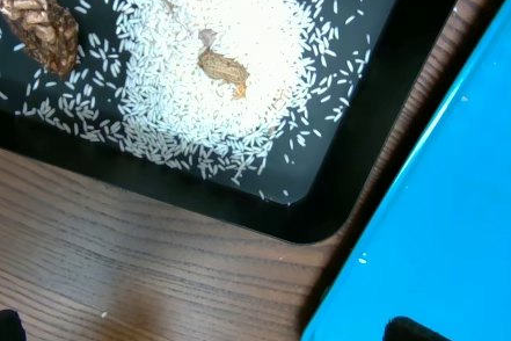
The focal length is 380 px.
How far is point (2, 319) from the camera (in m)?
0.087
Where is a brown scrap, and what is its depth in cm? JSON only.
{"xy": [223, 69], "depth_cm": 20.6}
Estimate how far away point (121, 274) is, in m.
0.256
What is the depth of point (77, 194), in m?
0.238
